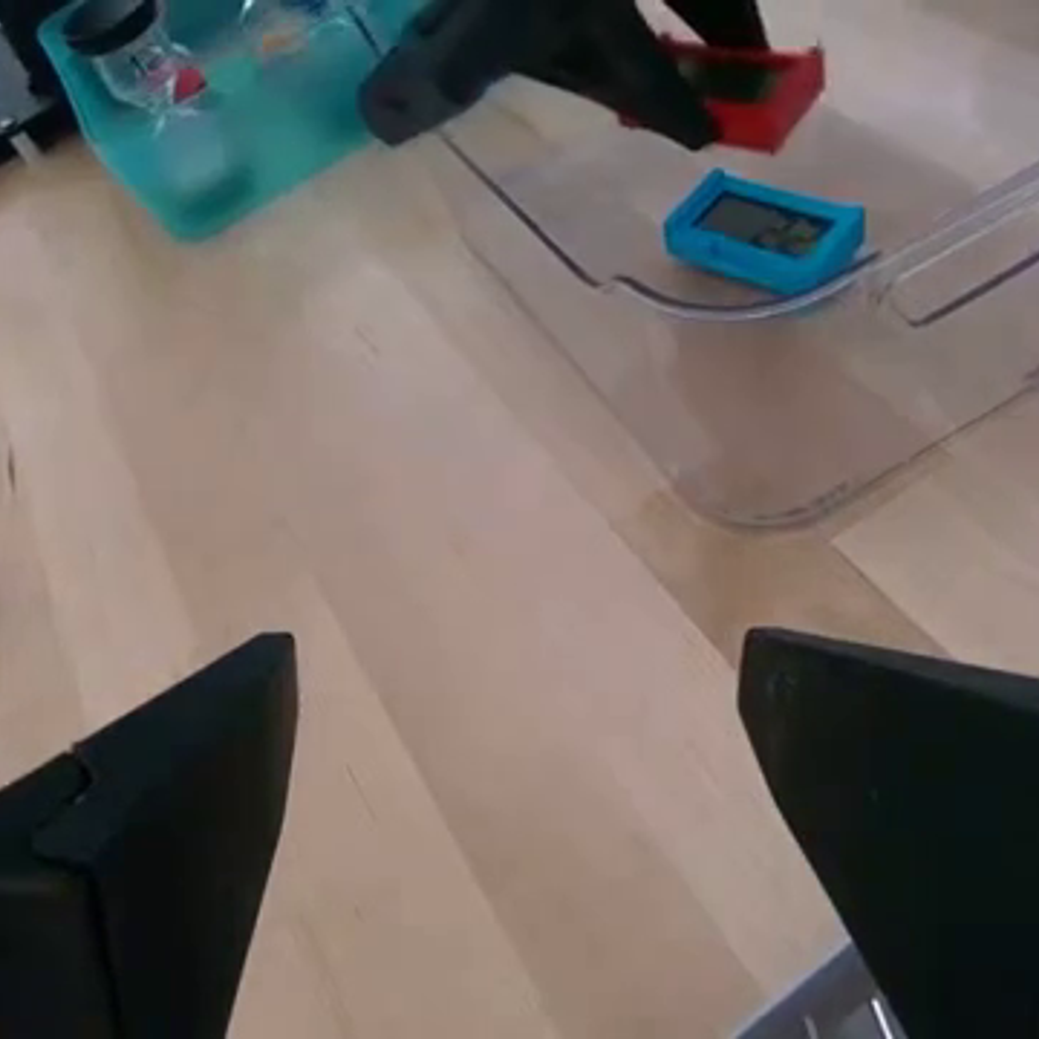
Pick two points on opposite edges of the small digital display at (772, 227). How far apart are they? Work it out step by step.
Real span ≈ 4.3 cm
Opposite edges: (709, 210), (817, 240)
Apparent span = sqrt((817 - 709)^2 + (240 - 210)^2) = 112 px
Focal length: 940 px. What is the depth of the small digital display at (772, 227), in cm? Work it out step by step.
Distance = focal length * real span / apparent span = 940 * 4.3 / 112 = 36.1 cm
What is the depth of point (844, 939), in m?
0.224
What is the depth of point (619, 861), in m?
0.250
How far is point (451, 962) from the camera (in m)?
0.248
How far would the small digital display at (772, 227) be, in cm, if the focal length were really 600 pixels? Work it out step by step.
Distance = focal length * real span / apparent span = 600 * 4.3 / 112 = 23.0 cm
